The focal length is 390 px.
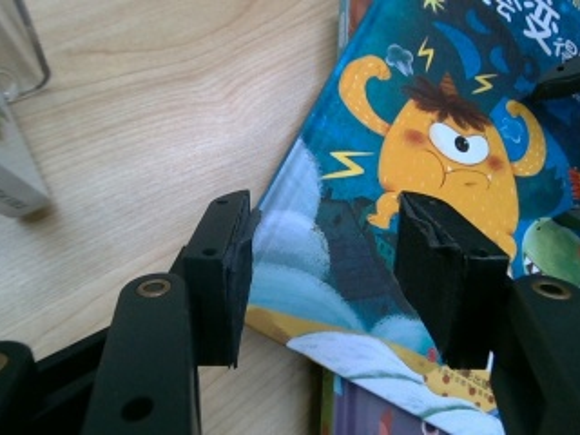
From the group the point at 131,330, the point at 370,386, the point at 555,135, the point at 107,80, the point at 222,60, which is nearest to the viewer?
the point at 131,330

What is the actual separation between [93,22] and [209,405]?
17.5 cm

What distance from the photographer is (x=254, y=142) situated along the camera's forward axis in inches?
7.46

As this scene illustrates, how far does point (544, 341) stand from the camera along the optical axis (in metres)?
0.059

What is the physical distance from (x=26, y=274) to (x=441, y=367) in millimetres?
169

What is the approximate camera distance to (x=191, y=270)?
74 millimetres

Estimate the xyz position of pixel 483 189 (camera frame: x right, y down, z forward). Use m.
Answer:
(0.094, -0.014, 0.192)

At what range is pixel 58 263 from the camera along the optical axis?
0.152 m

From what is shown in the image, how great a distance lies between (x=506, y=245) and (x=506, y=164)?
0.140 ft

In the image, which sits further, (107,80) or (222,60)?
(222,60)

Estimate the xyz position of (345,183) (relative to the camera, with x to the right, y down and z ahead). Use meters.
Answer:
(0.023, -0.014, 0.167)

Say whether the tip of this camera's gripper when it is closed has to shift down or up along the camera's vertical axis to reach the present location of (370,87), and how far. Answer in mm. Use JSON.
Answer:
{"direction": "up", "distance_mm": 62}

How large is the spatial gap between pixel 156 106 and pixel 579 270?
0.224 metres

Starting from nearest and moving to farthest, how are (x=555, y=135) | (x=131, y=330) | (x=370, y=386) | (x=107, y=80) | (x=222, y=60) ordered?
(x=131, y=330), (x=370, y=386), (x=107, y=80), (x=222, y=60), (x=555, y=135)

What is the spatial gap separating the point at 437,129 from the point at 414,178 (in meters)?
0.031

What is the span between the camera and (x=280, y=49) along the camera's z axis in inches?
8.08

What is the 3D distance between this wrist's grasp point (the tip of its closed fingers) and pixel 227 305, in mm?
44

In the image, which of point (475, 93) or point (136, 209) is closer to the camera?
point (136, 209)

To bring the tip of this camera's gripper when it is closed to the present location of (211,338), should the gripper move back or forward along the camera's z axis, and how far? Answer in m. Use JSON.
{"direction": "back", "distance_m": 0.034}

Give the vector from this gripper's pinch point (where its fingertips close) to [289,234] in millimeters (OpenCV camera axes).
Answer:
(-9, 5, 43)

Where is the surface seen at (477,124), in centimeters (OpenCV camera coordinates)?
(9.5, -4.7, 20.0)

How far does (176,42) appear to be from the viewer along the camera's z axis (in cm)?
18.8

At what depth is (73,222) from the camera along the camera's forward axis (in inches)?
6.16

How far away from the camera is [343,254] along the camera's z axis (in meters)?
0.160

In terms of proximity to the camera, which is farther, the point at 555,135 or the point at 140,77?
the point at 555,135

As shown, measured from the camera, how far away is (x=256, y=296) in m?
0.145

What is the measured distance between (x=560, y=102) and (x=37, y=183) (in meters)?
0.266
